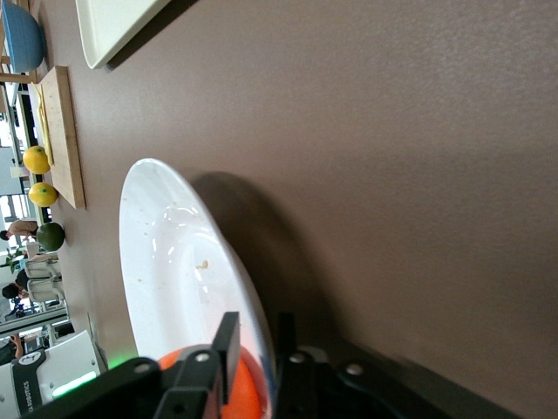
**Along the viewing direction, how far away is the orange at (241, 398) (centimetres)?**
About 15.3 cm.

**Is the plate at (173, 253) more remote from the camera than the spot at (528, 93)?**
Yes.

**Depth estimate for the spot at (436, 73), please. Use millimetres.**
About 101 mm.

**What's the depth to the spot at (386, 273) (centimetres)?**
About 12.6 cm.

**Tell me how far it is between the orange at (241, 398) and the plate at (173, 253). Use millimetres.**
About 129 mm.

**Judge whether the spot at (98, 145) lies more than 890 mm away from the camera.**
No.

